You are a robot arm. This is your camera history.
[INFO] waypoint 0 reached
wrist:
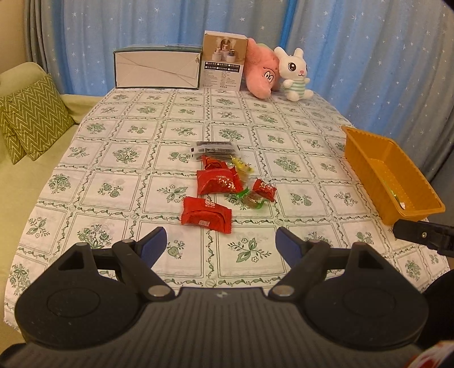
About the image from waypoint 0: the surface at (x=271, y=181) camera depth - 35.6 centimeters
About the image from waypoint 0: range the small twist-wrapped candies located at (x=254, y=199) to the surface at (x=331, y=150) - 29.4 centimeters
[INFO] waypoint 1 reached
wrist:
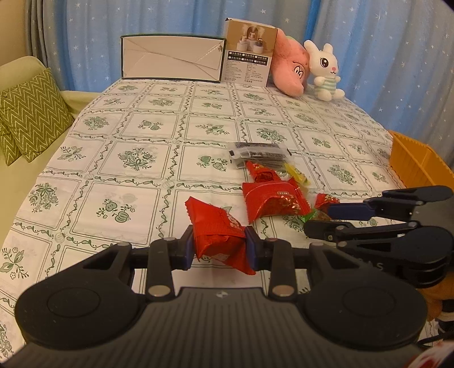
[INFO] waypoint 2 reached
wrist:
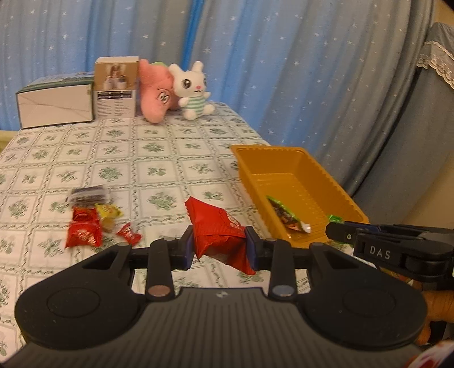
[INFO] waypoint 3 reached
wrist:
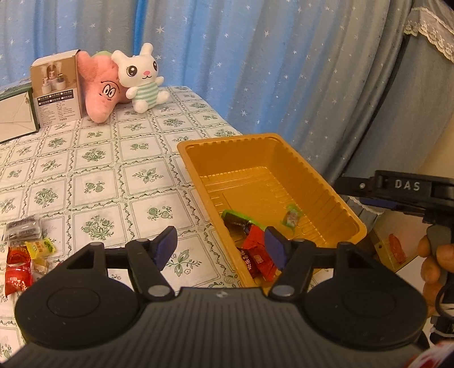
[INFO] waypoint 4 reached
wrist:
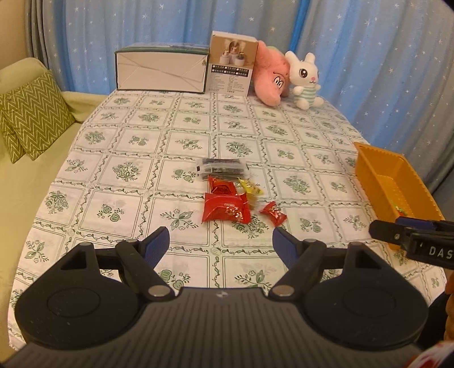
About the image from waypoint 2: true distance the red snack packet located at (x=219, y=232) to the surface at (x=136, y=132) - 49.6 centimeters
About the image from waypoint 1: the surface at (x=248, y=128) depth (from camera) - 35.3 centimeters
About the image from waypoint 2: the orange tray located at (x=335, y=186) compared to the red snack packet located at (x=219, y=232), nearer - the red snack packet
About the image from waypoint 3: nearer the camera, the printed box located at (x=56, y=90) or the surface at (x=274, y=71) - the printed box located at (x=56, y=90)
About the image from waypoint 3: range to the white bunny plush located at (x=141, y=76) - 47.1 centimeters
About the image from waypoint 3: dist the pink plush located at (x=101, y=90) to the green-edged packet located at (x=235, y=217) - 47.0 centimeters
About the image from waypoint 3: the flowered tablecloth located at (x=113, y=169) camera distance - 35.9 centimeters
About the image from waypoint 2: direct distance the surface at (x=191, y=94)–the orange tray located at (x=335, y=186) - 48.2 centimeters
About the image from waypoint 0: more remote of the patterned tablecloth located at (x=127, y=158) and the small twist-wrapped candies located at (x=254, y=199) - the patterned tablecloth
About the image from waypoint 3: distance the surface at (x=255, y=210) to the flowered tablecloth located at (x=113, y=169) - 26.6 centimeters
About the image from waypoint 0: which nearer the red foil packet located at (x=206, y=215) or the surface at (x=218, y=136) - the red foil packet located at (x=206, y=215)
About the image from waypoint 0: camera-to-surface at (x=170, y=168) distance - 34.6 centimeters
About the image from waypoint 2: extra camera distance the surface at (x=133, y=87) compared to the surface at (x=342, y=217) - 16.1 centimeters
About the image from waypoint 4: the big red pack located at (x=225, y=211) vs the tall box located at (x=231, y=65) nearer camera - the big red pack
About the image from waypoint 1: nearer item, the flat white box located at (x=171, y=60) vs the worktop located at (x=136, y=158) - the worktop
